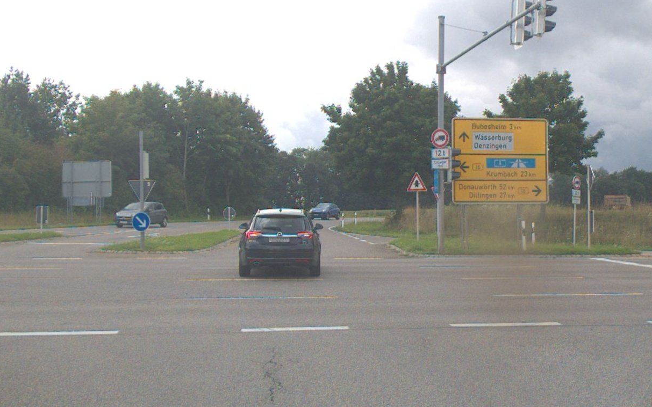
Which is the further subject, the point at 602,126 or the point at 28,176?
the point at 28,176

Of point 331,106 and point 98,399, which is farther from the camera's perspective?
point 331,106

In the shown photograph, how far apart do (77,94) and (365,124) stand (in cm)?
3321

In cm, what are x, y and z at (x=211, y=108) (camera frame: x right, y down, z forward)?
(-1030, -825, 8030)

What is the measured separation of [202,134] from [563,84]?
42170 mm

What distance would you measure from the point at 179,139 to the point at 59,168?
811 inches

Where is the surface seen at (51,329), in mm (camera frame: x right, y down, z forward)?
(-3528, 1554, 11586)

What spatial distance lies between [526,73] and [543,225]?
793cm

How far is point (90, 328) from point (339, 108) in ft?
166

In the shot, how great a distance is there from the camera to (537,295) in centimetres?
1540

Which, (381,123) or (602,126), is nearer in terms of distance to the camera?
(602,126)

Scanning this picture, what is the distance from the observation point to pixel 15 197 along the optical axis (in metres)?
59.1

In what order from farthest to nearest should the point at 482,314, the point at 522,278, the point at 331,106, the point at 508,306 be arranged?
the point at 331,106 → the point at 522,278 → the point at 508,306 → the point at 482,314

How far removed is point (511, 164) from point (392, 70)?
31547 millimetres

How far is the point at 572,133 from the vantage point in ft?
145

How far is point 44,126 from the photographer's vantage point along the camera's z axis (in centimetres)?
7445

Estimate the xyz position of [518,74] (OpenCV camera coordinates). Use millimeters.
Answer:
(10962, -7020, 48725)

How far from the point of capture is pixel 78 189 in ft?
191

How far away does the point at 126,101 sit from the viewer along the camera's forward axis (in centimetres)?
6827

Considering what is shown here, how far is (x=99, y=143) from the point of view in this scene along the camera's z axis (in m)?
66.5

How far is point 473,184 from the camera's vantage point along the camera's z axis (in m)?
29.5

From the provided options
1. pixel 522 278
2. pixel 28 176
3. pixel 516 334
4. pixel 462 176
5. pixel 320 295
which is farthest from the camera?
pixel 28 176

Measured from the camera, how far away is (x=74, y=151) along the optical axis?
67.7 meters
